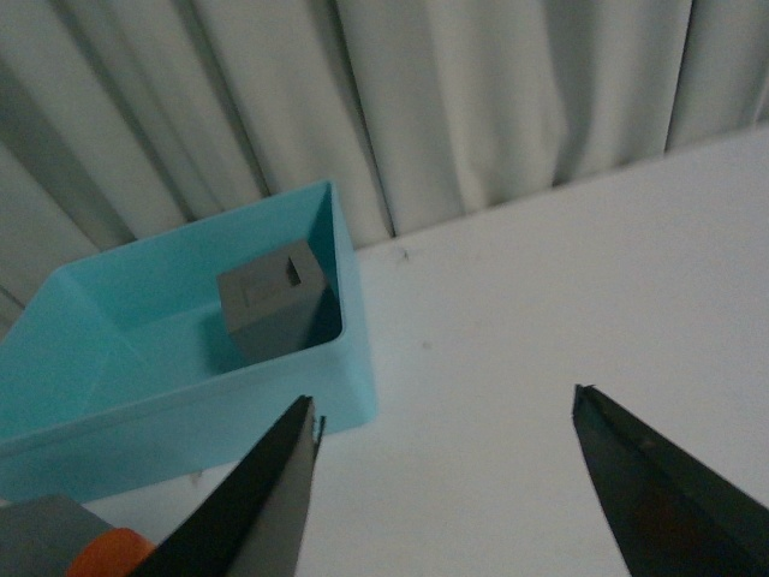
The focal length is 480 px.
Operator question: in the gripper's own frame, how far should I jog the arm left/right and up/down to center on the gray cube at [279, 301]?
9.5 centimetres left, 13.0 centimetres down.
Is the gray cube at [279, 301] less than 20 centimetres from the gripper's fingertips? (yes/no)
No.
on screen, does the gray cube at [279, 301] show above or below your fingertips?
Above.
